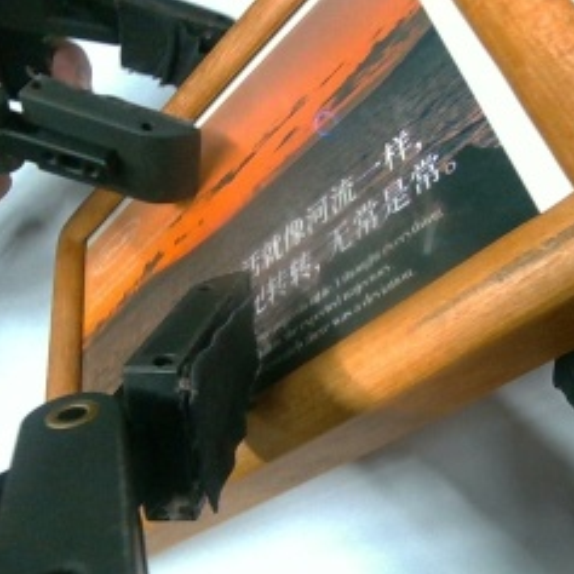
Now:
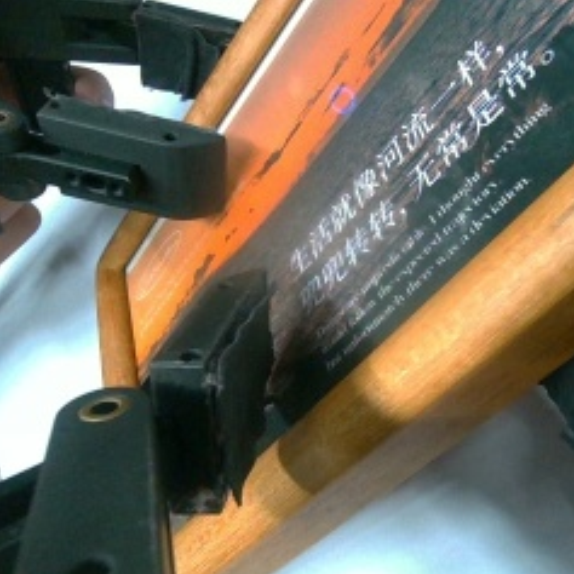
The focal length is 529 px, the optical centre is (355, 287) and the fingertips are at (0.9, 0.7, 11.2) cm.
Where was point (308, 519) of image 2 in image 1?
[264, 480]
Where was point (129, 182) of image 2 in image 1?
[105, 166]
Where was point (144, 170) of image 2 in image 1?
[120, 156]
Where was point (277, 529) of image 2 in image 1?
[233, 489]
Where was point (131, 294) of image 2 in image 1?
[89, 268]
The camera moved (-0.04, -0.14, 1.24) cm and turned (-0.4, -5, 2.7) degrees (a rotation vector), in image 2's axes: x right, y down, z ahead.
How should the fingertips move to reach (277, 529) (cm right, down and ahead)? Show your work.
Same point in image 1: (233, 489)
Lens distortion: small
Without the rotation = (233, 489) rotated by (0.4, 5, -2.7) degrees = (290, 486)
Shift in y = 486 − 529 = -43 px
Pixels from centre = 486 − 287 = 199 px
Depth = (focal length × move down − pixels from centre × move ahead) / shift = (529 × (-0.14) − 199 × 1.24) / (-43) = (-74.06 − 246.76) / (-43) = -320.82 / (-43) = 7.5 cm
Right of the camera = (x − centre x) × depth / focal length = (277 − 355) × 7.5 / 529 = -1.1 cm
Down from the camera = (y − centre y) × depth / focal length = (529 − 287) × 7.5 / 529 = 3.4 cm
From the fingertips = (right, down, depth) − fingertips = (-1.1, 3.4, 7.5) − (0.9, 0.7, 11.2) = (-2.0, 2.7, -3.7) cm
Between the fingers? maybe
